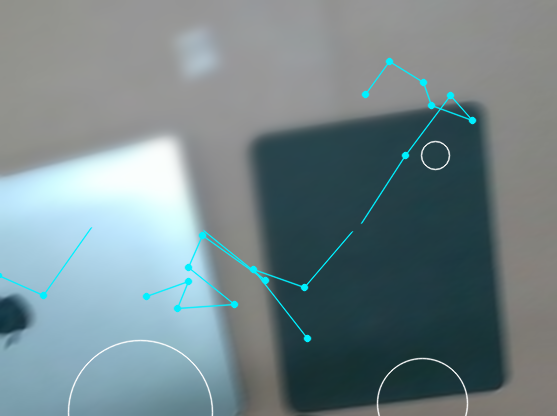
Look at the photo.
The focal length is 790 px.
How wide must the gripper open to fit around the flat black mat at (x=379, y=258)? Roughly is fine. That'd be about 160 millimeters.
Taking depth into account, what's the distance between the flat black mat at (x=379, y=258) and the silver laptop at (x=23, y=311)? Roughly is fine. The distance is about 262 millimeters.
